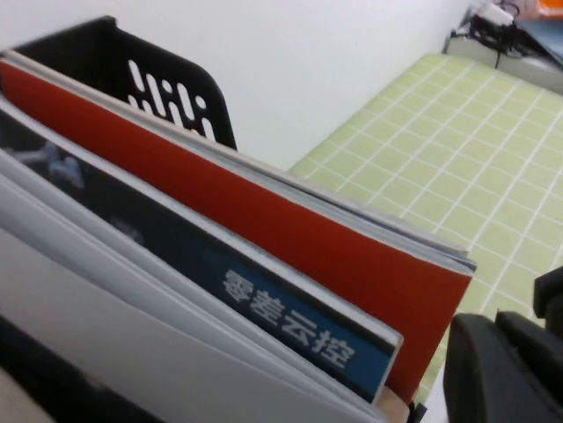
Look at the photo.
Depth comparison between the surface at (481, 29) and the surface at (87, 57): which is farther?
The surface at (481, 29).
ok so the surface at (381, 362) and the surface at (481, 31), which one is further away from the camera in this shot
The surface at (481, 31).
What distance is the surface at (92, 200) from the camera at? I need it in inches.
Around 7.4 inches.
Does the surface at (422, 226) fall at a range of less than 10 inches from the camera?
No.
